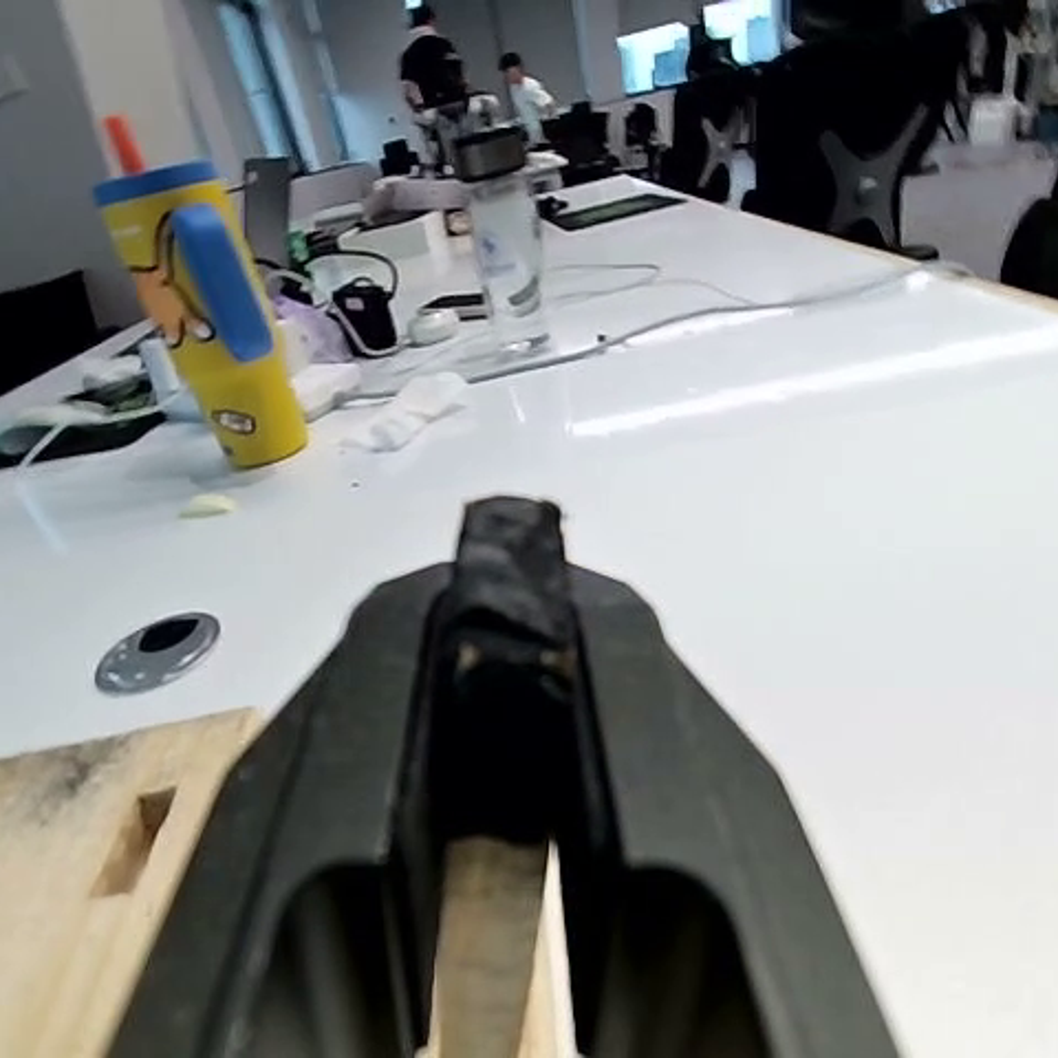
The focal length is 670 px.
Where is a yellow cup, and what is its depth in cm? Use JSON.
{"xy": [170, 219], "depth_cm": 41.8}
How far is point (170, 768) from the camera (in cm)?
19.6
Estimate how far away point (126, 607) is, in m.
0.321
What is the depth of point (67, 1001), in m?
0.145
